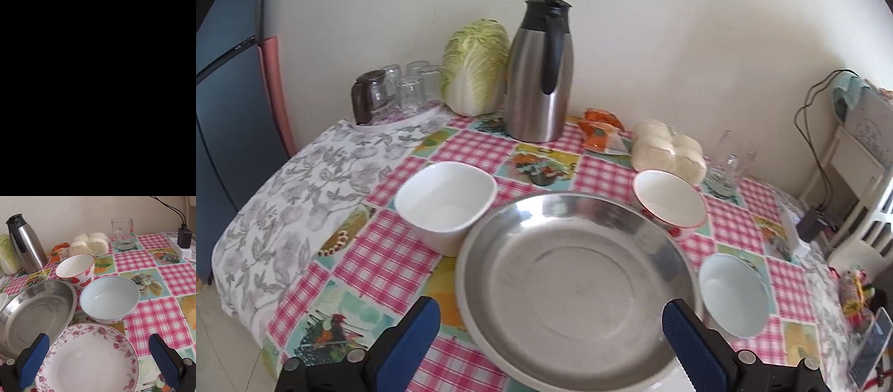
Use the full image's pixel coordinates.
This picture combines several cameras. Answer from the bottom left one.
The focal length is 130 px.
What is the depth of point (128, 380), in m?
0.168
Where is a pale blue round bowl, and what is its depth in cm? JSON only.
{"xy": [110, 299], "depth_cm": 27.5}
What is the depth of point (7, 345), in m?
0.233
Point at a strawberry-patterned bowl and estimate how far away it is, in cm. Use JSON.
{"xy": [75, 270], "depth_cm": 39.8}
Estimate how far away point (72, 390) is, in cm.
17.9
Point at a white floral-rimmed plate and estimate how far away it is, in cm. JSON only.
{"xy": [87, 371], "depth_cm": 19.9}
